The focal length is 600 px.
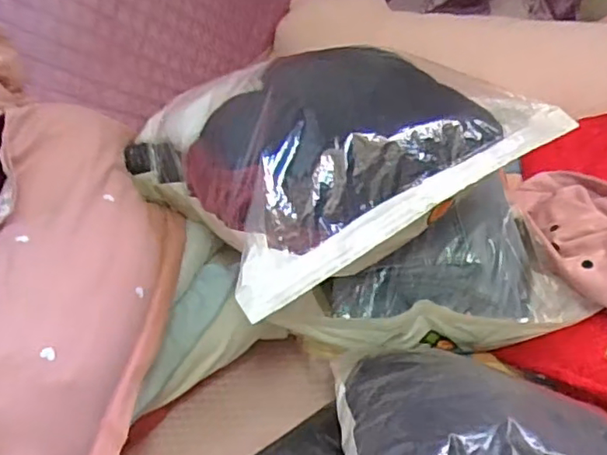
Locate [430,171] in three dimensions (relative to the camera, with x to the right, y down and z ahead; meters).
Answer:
(0.139, -0.062, 0.653)

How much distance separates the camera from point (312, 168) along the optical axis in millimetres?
627

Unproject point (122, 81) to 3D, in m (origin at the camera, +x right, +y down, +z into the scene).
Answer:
(-0.318, -0.256, 1.043)

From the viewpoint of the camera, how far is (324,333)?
2.542ft

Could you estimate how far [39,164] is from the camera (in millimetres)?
744

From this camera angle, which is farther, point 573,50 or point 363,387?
point 573,50

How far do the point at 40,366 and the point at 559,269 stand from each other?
622 millimetres

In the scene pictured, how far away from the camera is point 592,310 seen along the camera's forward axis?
757 mm

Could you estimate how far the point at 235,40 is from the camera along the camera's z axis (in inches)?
47.51

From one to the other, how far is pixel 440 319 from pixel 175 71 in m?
0.671

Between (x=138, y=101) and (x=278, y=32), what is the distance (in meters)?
0.374

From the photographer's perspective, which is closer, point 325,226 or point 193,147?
point 325,226

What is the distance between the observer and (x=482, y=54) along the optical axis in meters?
1.221

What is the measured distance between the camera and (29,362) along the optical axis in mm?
587

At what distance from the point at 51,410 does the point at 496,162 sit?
533mm

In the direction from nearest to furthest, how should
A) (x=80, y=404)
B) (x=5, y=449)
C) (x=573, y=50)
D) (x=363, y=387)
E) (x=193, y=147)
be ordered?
(x=5, y=449) → (x=80, y=404) → (x=363, y=387) → (x=193, y=147) → (x=573, y=50)

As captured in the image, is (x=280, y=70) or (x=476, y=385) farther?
(x=280, y=70)

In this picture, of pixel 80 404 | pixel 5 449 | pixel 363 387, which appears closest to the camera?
pixel 5 449

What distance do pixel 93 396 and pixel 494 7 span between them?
1167mm

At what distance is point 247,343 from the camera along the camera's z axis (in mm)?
847

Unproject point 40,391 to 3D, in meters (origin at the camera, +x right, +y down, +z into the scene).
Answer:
(-0.259, 0.162, 0.587)

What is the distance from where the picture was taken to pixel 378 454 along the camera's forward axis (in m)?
0.569

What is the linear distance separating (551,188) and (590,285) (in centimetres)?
20.9
